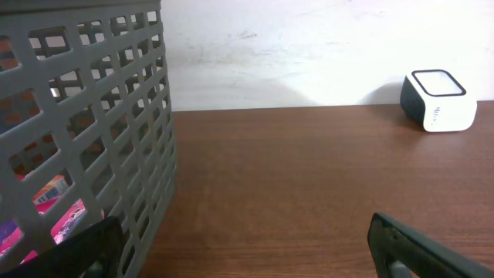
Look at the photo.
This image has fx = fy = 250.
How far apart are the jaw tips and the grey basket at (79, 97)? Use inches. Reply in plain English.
The Euclidean distance from the gripper fingertips to the grey basket at (79, 97) is 4.9 inches.
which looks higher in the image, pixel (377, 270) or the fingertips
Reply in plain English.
In the image, the fingertips appear higher than pixel (377, 270).
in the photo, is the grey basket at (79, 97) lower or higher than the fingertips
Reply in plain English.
The grey basket at (79, 97) is higher in the photo.
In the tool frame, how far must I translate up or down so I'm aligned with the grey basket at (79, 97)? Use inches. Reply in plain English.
The up/down offset of the grey basket at (79, 97) from the tool axis, in the gripper's own frame, is 1.2 inches up.
